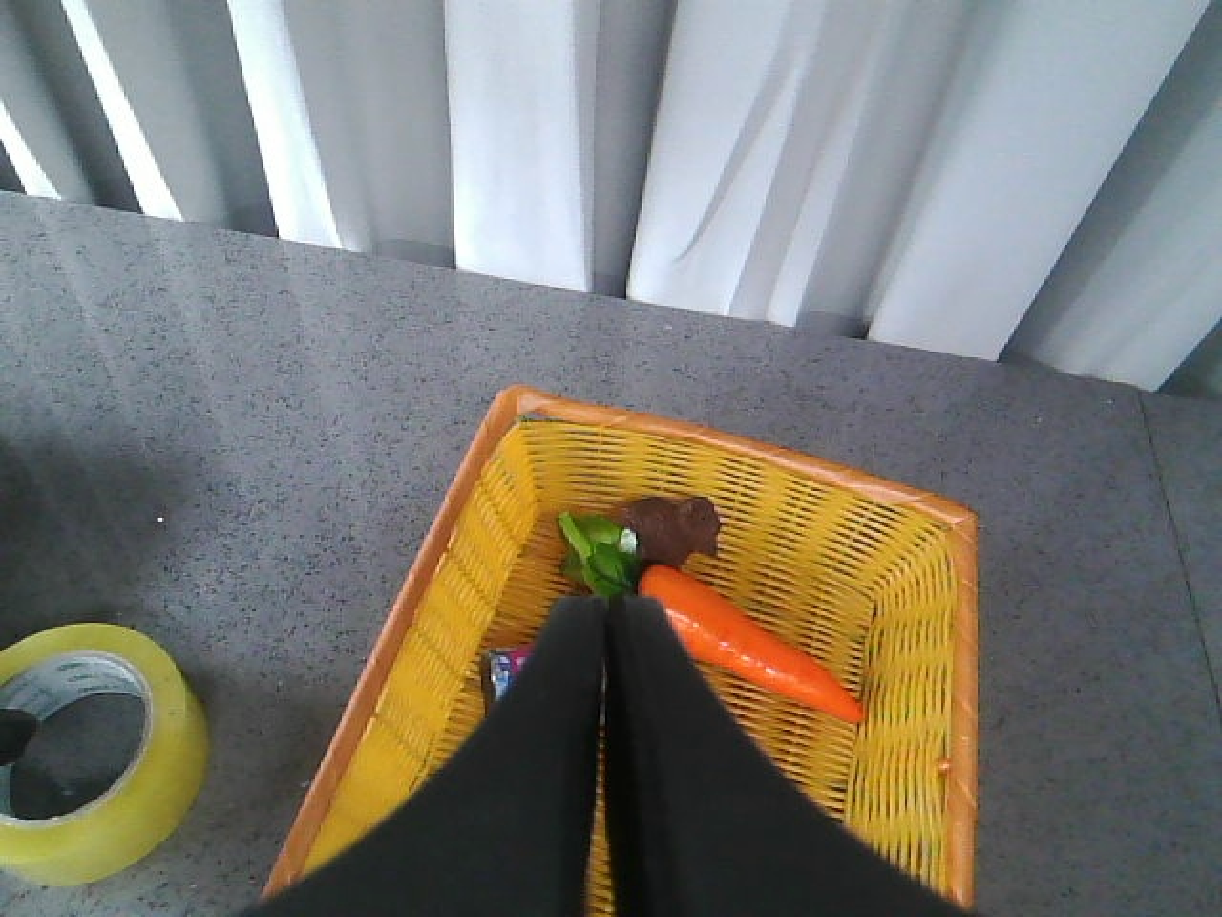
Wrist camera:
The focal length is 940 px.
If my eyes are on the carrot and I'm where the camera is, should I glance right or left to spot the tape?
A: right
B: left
B
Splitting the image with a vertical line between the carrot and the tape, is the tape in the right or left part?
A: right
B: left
B
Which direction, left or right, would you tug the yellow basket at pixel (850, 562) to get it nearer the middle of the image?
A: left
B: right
A
